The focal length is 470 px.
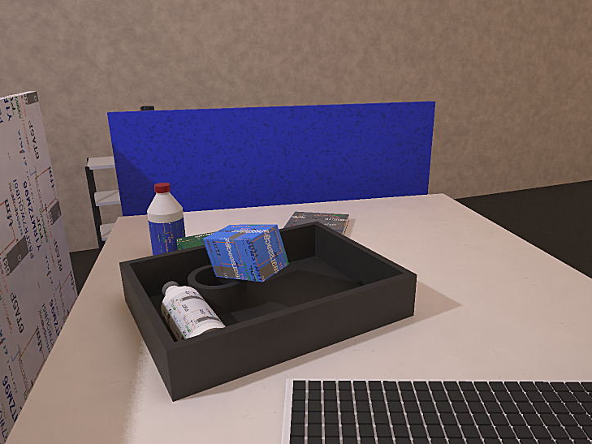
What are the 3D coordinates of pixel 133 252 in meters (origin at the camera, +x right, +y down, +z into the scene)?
(-0.357, 0.069, 1.043)

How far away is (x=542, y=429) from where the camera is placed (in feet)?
1.682

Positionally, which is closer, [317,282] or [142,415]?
[142,415]

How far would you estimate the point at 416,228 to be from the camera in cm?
115.8

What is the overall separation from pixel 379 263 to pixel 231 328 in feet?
1.011

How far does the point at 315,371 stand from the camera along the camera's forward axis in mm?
643

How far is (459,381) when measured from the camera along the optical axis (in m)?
0.596

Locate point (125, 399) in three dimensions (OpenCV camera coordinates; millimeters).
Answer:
(-215, 225, 596)

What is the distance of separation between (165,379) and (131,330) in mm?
167

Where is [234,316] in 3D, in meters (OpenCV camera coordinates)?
(-0.101, 0.156, 0.775)

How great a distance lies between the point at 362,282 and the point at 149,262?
38.2 cm

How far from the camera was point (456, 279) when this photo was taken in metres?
0.894

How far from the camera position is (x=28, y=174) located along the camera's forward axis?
1058 millimetres

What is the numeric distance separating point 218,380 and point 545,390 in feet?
1.341

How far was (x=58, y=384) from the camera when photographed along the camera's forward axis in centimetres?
62.7

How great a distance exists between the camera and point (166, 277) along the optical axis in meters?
0.848

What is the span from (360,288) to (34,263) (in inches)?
29.65

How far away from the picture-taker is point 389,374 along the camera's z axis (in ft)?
2.077

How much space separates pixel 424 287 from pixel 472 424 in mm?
360
